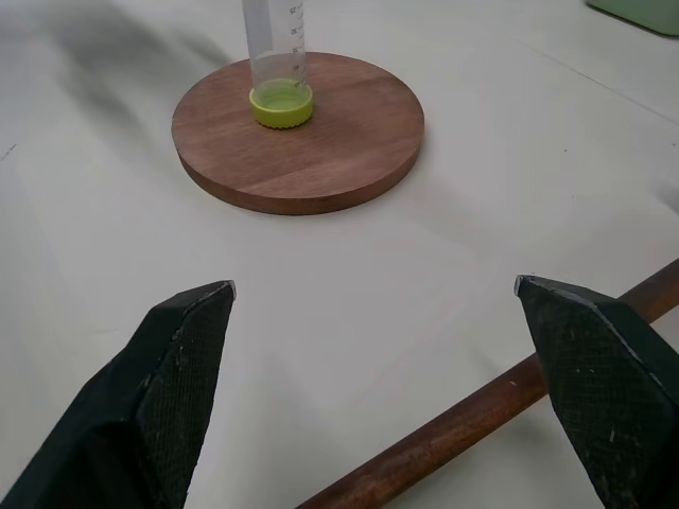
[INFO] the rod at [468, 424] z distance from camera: 12.3 centimeters
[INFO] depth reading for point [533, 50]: 33.1 centimeters
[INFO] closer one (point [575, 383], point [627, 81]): point [575, 383]
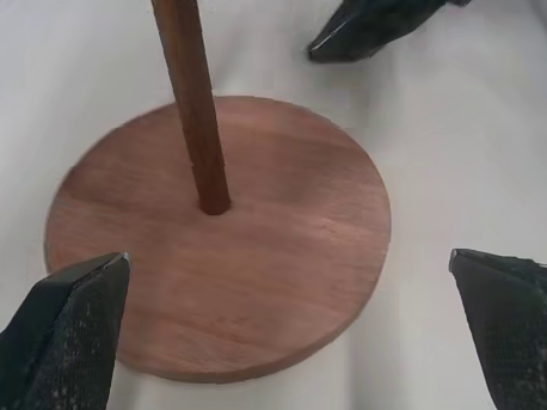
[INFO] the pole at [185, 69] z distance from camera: 14.1 centimeters
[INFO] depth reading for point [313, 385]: 17.2 centimeters
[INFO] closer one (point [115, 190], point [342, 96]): point [115, 190]
